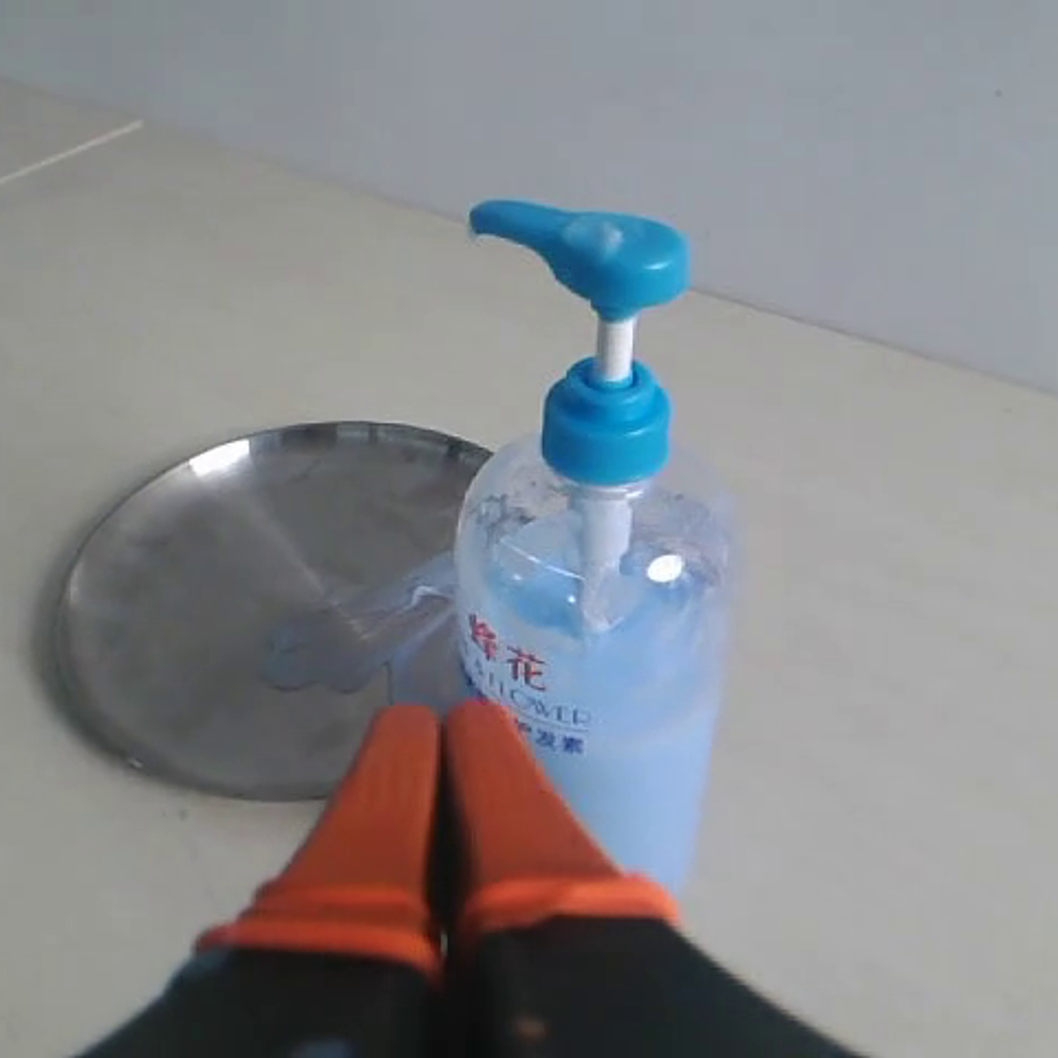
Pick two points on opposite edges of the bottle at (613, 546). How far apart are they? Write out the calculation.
Real size ≈ 8.0 cm
Edge pixels: (457, 540), (730, 552)
Size in the image = √((730 − 457)² + (552 − 540)²) = 273 px
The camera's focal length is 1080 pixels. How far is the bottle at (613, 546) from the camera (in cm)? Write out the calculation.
Depth = focal length × real size ÷ size in the image = 1080 × 8.0 ÷ 273 = 31.6 cm
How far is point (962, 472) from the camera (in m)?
0.601
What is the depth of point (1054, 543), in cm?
55.5
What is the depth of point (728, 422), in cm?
64.7
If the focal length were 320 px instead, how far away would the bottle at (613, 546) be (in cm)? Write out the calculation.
Depth = focal length × real size ÷ size in the image = 320 × 8.0 ÷ 273 = 9.4 cm
